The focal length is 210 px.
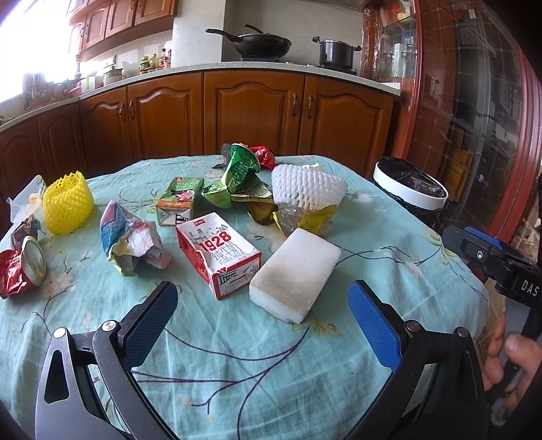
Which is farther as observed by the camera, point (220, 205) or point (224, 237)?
point (220, 205)

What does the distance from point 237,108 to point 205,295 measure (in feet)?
2.93

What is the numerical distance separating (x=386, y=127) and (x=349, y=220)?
859mm

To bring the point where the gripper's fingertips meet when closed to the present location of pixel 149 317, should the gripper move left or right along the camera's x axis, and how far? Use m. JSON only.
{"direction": "left", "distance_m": 0.050}

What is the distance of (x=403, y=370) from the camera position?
41 millimetres

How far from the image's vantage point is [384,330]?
6.7cm

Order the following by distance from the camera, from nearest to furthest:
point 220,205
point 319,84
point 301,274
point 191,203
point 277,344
1. point 277,344
2. point 301,274
3. point 191,203
4. point 220,205
5. point 319,84

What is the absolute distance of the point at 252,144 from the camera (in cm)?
94.3

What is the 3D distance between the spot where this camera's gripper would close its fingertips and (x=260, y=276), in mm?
25

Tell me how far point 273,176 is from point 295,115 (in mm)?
762

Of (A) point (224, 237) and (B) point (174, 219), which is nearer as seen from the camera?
(A) point (224, 237)

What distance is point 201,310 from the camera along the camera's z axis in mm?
157

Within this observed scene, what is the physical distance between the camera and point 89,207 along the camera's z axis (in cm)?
25.0

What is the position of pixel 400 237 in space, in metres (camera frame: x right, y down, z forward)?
(0.195, 0.021, 0.246)

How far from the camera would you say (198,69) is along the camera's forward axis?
73.7cm

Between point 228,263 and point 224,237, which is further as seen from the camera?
point 224,237

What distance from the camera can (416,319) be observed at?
0.465ft

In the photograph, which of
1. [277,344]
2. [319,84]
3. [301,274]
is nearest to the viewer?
[277,344]

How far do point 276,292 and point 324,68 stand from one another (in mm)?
1158

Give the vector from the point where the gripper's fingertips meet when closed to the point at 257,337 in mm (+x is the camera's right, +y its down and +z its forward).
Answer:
(-2, 51, 10)

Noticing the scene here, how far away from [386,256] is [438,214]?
27.6cm

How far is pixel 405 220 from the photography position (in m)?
0.29

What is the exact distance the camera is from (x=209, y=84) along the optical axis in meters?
0.78

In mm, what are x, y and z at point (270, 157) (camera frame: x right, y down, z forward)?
(20, -132, 411)

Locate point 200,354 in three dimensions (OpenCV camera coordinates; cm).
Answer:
(-4.3, 9.4, 12.4)

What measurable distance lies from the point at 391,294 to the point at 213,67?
994mm

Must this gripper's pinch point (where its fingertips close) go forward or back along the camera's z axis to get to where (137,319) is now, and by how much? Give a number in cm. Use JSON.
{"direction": "back", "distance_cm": 6.0}
